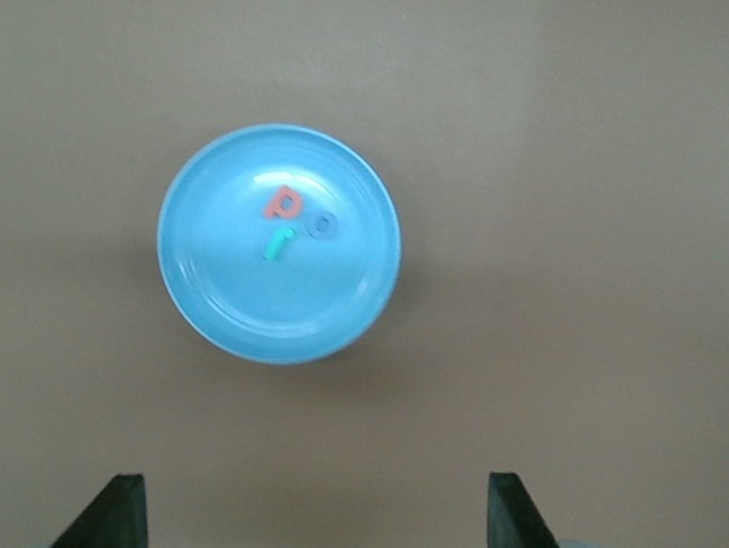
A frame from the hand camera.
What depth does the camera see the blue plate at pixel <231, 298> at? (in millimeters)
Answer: 497 mm
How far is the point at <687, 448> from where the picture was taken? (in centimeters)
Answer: 56.6 cm
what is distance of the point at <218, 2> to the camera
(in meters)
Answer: 0.456 m
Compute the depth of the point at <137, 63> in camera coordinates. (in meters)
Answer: 0.461 m
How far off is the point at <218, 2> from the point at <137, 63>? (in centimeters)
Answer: 8.2 cm
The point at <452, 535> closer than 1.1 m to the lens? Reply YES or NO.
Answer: YES
